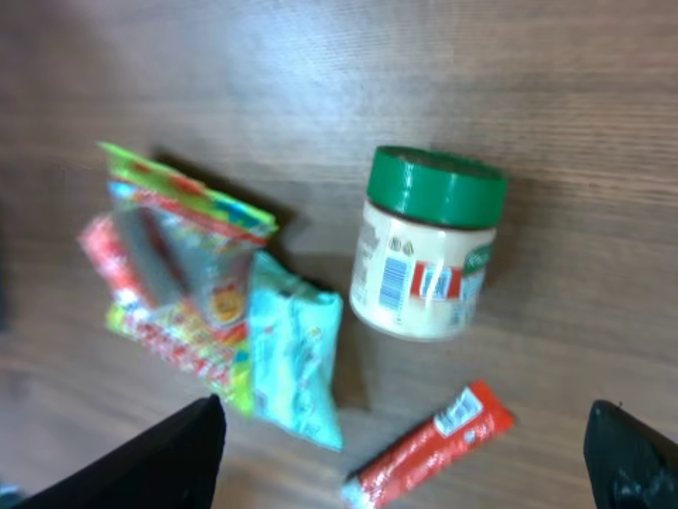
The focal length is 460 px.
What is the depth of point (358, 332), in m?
0.308
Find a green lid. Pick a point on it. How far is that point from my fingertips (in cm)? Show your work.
Where the fingertips would meet: at (402, 421), depth ≈ 9.5 cm
Green lid: at (441, 188), depth ≈ 19.5 cm
Forward = object depth - fingertip depth = 19.5 - 9.5 = 10.0 cm
Right of the fingertips ≈ 1.6 cm
Down from the fingertips ≈ -6.2 cm
Distance = √(forward² + right² + down²) = √(10.0² + 1.6² + (-6.2)²) = 11.9 cm
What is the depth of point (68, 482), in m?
0.060
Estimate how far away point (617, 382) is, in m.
0.251
